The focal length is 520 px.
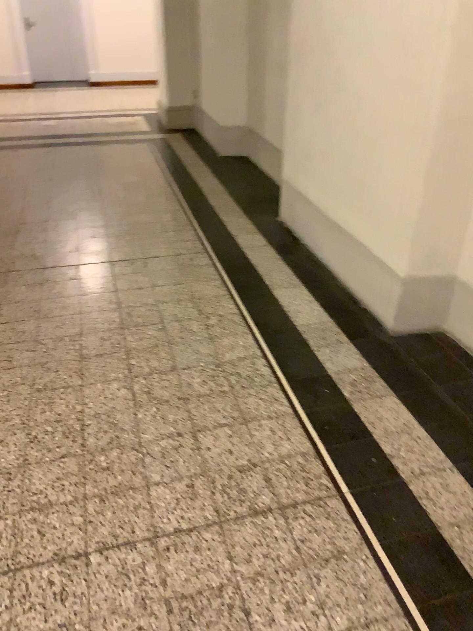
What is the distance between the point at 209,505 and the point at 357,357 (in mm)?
1036

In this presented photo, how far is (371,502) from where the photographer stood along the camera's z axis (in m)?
1.70

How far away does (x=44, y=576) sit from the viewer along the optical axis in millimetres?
1469

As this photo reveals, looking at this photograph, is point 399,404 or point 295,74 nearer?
point 399,404

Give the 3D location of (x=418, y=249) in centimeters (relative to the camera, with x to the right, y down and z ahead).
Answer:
(83, -27, 237)

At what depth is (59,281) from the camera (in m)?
3.00

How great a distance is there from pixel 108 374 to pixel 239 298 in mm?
890

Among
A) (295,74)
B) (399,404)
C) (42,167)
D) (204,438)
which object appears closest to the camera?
(204,438)

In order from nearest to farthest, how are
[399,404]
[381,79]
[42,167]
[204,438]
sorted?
[204,438] → [399,404] → [381,79] → [42,167]

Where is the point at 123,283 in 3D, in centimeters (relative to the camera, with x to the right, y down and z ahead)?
(-64, -14, 299)

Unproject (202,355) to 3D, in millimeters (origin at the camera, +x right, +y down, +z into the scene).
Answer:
(-153, 212, 2402)

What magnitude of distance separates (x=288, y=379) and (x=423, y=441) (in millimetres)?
593

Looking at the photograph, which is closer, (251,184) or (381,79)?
(381,79)

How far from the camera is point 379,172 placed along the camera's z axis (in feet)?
8.42

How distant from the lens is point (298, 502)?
1.70m

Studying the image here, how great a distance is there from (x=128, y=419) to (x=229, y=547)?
26.5 inches

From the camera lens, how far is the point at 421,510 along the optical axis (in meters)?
1.68

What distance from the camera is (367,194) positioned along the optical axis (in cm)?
271

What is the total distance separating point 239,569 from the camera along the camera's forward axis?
4.91 ft

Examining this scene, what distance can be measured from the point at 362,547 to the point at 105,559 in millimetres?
753

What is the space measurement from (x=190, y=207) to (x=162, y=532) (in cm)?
288

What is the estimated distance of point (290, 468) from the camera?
1.82m

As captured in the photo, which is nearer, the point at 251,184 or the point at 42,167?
the point at 251,184
